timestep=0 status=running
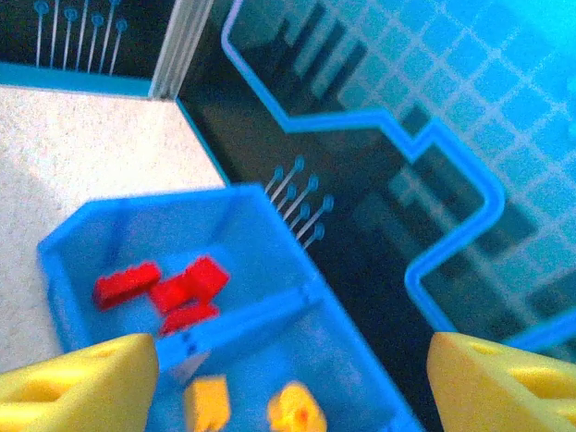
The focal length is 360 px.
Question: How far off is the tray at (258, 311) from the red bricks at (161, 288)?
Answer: Approximately 13.0 cm

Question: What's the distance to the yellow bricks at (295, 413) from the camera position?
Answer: Approximately 37.3 cm

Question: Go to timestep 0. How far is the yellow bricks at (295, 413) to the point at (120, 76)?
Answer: Approximately 62.1 cm

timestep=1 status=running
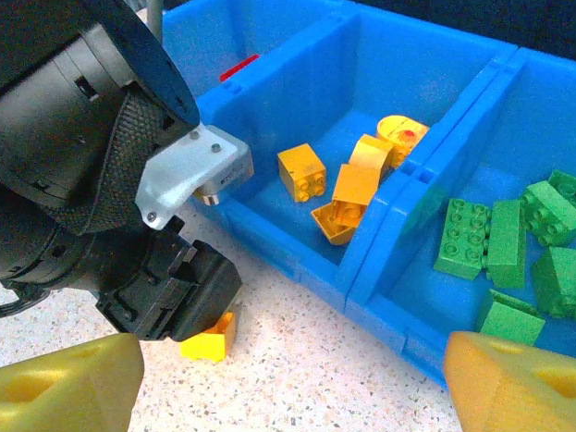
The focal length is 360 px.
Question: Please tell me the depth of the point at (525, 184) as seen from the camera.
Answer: Approximately 33.4 cm

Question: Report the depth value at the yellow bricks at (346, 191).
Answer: Approximately 27.5 cm

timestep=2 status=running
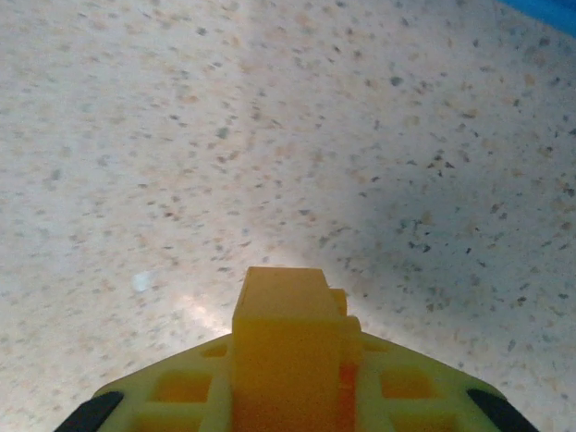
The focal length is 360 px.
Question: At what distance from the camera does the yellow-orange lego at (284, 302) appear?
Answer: Approximately 7.0 cm

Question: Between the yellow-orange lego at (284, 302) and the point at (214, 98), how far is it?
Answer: Approximately 9.3 cm

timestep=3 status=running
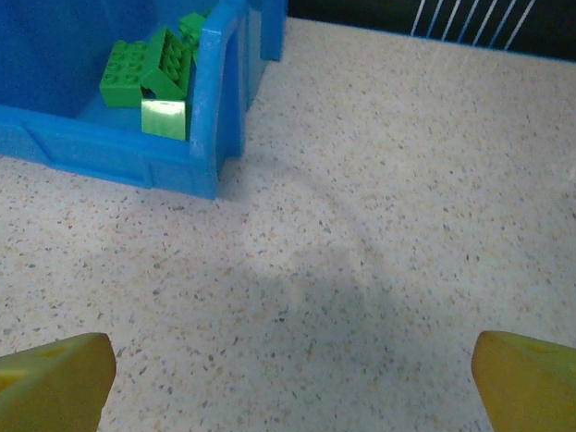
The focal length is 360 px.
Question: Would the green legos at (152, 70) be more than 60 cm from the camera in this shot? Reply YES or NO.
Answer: NO

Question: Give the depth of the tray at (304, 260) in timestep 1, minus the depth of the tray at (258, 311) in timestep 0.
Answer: -9.2 cm

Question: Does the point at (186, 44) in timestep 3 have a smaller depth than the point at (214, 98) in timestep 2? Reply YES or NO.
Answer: NO

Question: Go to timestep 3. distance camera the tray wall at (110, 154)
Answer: Approximately 20.7 cm

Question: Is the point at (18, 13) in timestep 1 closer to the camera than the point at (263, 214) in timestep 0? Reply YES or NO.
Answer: YES

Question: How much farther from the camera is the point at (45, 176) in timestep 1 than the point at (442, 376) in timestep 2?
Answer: 5.0 cm

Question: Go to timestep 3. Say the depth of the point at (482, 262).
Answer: Approximately 23.6 cm

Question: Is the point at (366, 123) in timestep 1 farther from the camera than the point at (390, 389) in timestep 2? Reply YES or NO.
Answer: YES

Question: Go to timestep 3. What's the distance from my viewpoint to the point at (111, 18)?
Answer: Approximately 29.7 cm

